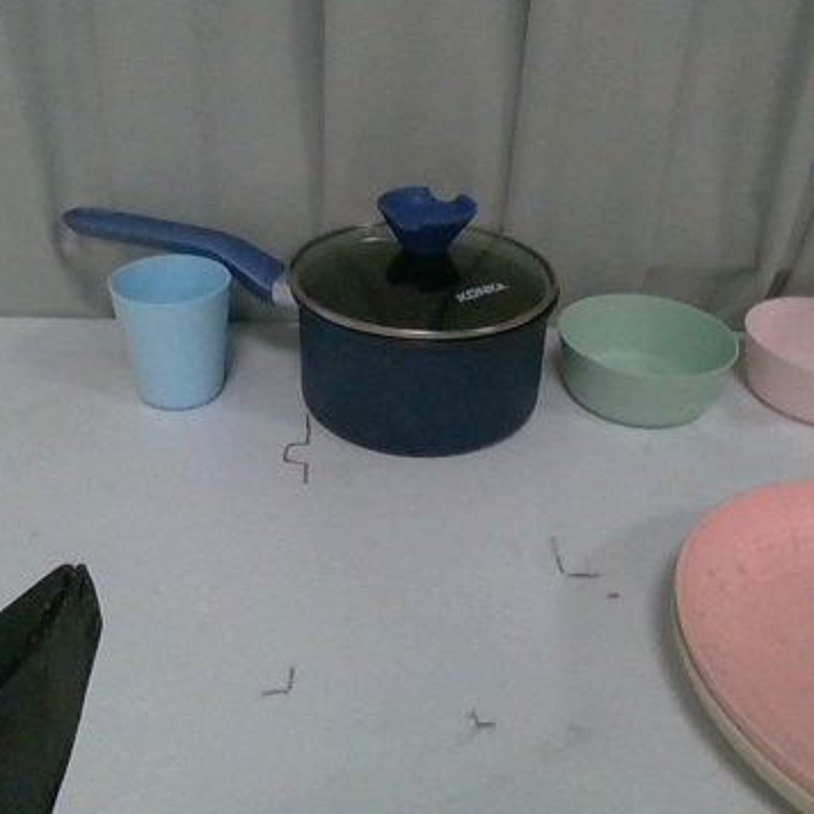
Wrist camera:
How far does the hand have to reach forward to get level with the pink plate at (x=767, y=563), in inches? 11 in along the approach axis.
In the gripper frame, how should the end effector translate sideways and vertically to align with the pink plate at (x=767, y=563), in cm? You'd move 20 cm to the right and 24 cm down.
